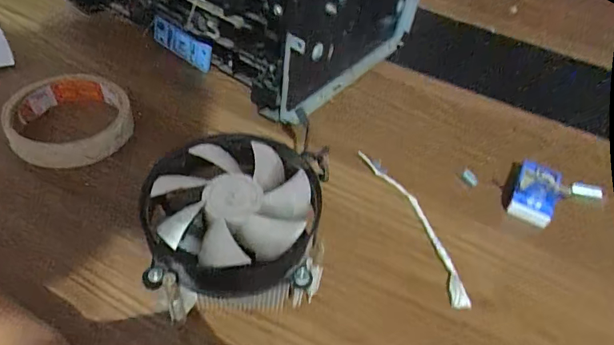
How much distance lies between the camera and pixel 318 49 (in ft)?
1.175

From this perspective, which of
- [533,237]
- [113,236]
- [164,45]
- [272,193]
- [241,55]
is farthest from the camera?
[164,45]

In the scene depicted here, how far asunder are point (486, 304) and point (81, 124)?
1.098 ft

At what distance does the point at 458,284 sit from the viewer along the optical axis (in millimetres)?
285

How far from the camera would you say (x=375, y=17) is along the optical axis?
41.9cm

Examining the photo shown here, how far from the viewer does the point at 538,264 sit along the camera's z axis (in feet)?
1.014

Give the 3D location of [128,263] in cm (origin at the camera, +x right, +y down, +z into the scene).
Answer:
(-11.0, 5.6, 27.4)

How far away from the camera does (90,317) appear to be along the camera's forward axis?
25.1cm

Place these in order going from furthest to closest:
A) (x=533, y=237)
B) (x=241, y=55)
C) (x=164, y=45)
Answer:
(x=164, y=45), (x=241, y=55), (x=533, y=237)

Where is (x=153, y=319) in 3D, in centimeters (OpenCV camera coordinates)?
(-8.8, 8.4, 25.5)

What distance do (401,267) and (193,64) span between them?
0.280m

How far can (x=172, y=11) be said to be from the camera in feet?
1.289

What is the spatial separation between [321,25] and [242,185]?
16.2 centimetres

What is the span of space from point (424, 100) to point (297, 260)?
246mm

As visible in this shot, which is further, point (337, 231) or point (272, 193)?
point (337, 231)

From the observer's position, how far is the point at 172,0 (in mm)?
380

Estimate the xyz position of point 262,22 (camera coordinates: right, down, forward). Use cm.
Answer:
(-3.3, -11.1, 32.8)

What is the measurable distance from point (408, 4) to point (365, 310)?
330 mm

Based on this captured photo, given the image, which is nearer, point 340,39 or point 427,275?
point 427,275

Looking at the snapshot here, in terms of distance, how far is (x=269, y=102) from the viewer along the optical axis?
0.361 m

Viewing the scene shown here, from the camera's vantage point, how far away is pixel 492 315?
0.275 meters

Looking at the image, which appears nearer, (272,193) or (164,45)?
(272,193)

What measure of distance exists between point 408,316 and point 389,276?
2.8 centimetres
